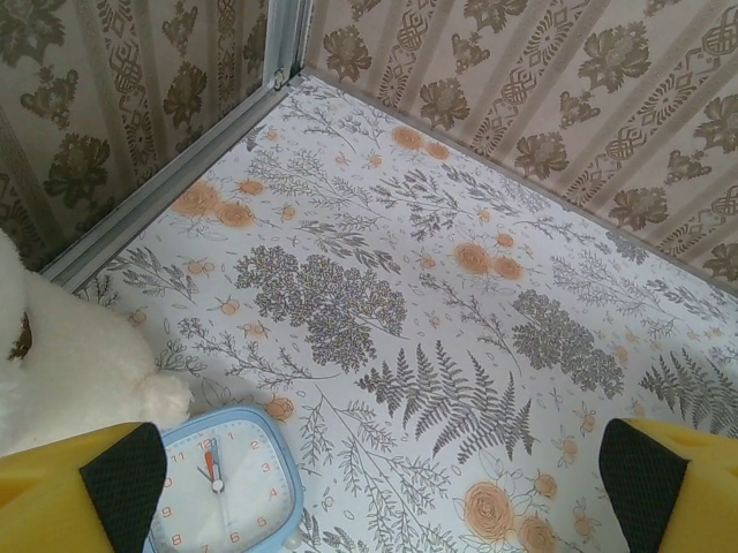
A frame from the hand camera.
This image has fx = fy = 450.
[request] Moving the blue alarm clock seen at (219, 490) away from the photo's centre by pulling: which side is the puller on, left or right?
A. left
B. right
[reply] A
[request] Which side edge of the image, left or right, would the white plush toy seen at (58, 369) reach if pushed sideways along the longest route out?
A. left
B. right
[reply] B
[request] If air were blown at the blue alarm clock seen at (219, 490) from the photo's middle outward, which way would the blue alarm clock seen at (219, 490) be pushed, right or left?
A. right
B. left
[reply] B
